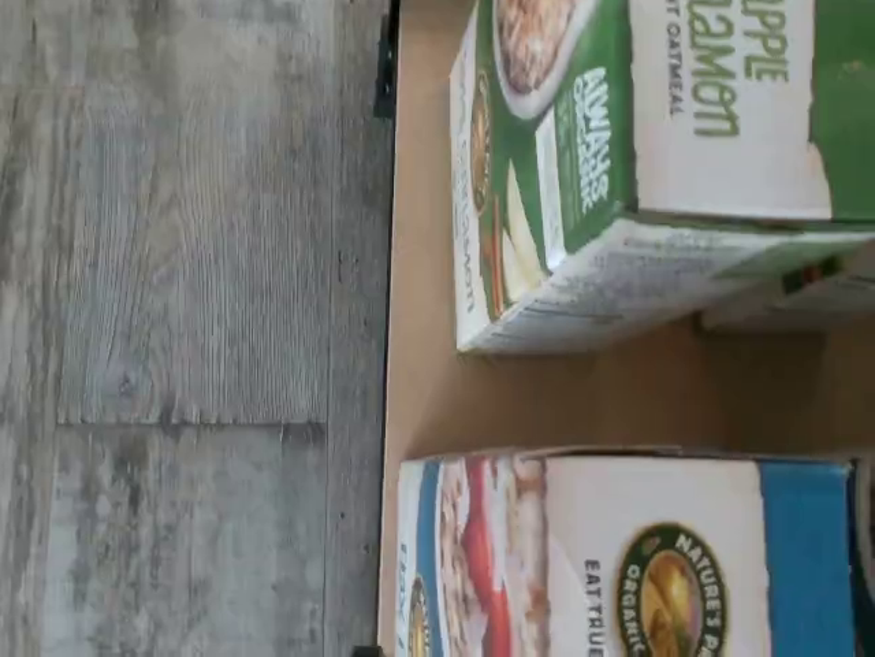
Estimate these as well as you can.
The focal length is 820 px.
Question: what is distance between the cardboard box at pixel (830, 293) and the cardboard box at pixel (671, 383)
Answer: About 8.6 centimeters, straight-line.

